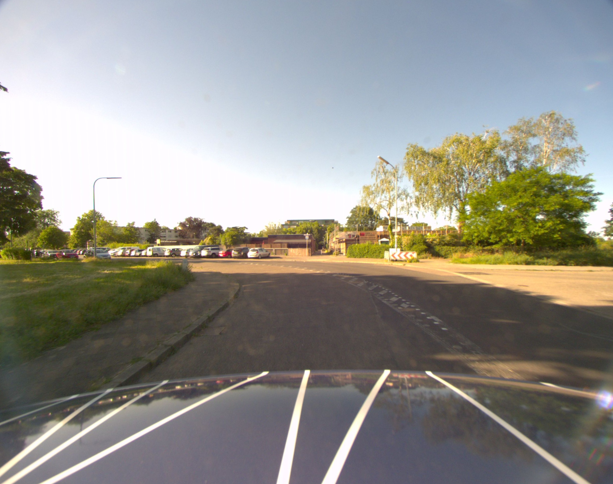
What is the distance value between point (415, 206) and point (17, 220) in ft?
155

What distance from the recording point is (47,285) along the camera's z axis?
28.1 feet

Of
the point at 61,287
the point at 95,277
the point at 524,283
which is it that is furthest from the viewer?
the point at 95,277

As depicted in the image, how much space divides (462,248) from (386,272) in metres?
14.1

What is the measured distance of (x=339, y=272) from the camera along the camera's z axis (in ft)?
45.6

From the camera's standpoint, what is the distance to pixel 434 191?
22182mm

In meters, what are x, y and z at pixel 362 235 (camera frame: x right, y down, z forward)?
(7.91, -0.91, 33.33)

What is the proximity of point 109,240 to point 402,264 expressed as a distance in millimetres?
82694

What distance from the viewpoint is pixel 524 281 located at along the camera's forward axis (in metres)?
9.88

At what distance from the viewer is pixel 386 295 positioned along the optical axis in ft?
24.7

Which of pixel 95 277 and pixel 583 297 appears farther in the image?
pixel 95 277

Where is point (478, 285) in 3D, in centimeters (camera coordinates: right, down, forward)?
(677, 174, 918)

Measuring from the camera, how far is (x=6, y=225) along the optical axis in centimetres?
2842

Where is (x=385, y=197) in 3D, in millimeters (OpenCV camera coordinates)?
(8055, -4460, 24108)

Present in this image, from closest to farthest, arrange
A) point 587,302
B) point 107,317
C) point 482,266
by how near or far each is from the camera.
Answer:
point 107,317 → point 587,302 → point 482,266

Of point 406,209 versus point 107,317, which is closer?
point 107,317

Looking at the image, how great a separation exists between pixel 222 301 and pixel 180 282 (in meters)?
2.31

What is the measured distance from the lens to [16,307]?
544cm

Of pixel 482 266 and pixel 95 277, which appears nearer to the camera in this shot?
pixel 95 277

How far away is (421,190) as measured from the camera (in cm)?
2235

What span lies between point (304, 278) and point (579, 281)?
1205 cm

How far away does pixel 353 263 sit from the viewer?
19.8 metres

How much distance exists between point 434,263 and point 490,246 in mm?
9243
